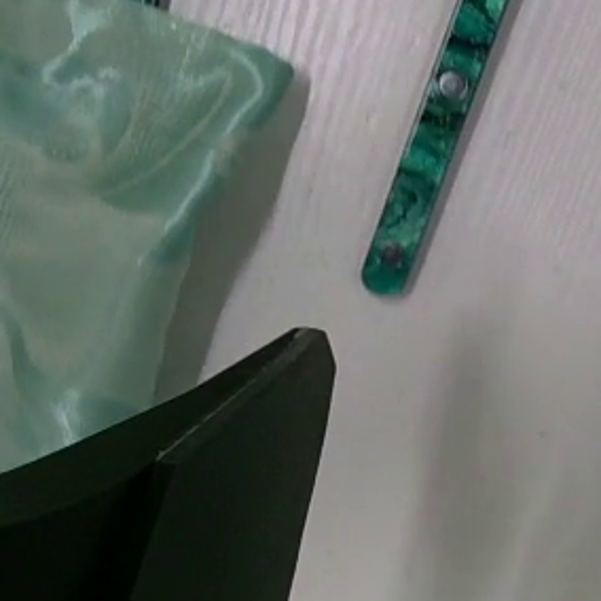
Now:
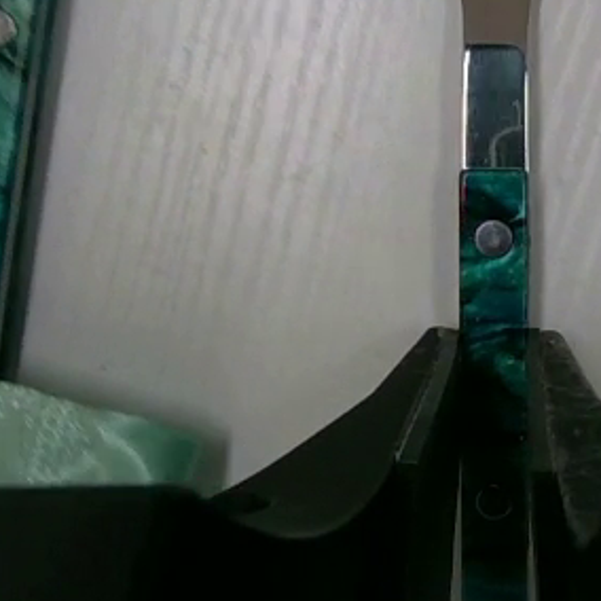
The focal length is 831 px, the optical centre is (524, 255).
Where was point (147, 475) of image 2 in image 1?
[260, 83]
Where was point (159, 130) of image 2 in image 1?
out of view
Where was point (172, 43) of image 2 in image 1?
out of view
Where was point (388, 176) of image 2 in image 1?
out of view
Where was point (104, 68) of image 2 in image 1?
out of view
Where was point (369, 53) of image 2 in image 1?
out of view
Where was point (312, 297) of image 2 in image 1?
out of view
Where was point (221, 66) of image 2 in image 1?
out of view
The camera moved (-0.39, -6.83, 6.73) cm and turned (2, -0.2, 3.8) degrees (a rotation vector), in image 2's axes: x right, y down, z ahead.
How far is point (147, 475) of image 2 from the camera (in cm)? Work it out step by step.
Same point in image 1: (260, 83)
Lens distortion: small
With the camera's turn undone = (260, 83) rotated by (-2, 0.2, -3.8) degrees = (255, 131)
Shift in y = 131 − 475 = -344 px
Pixels from centre = 131 − 255 = -124 px
Depth = (focal length × move down − pixels from centre × move ahead) / shift = (831 × (-6.83) − (-124) × 6.73) / (-344) = (-5675.73 − (-834.52)) / (-344) = -4841.21 / (-344) = 14.1 cm
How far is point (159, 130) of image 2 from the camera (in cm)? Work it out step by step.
Same point in image 1: out of view, so can't triangulate
Depth ≈ 14.8 cm
